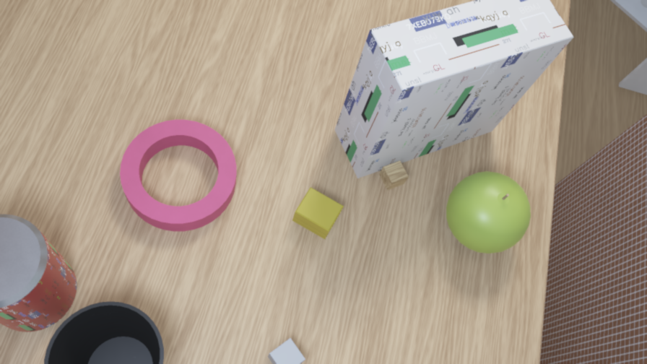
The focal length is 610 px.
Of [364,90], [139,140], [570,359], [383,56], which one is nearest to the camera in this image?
[383,56]

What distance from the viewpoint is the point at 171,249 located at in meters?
0.589

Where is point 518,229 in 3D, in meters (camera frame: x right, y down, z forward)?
(0.185, 0.045, 0.581)

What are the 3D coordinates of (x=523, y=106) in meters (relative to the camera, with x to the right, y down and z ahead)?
(0.235, -0.088, 0.715)

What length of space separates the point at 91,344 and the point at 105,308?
0.060 meters

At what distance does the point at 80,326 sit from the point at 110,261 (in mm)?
92

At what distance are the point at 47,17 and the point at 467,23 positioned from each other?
1.482 feet

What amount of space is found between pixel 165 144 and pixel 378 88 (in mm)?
234

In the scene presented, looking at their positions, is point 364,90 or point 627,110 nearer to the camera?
point 364,90

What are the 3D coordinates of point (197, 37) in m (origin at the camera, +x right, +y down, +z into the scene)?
(-0.142, -0.163, 0.686)

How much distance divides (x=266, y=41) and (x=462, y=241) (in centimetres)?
31.3

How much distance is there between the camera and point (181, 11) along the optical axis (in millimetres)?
696

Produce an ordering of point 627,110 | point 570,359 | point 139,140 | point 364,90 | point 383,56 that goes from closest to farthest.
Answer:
point 383,56
point 364,90
point 139,140
point 570,359
point 627,110

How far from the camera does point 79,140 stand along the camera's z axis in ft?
2.028

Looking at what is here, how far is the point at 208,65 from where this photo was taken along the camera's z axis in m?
0.674

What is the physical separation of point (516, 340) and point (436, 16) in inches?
12.75

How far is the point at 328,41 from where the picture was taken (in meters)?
0.710

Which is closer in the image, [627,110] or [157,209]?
[157,209]

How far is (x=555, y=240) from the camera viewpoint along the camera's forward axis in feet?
3.984

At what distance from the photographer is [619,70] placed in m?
1.946

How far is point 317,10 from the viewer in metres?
0.725

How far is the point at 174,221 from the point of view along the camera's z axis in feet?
1.889
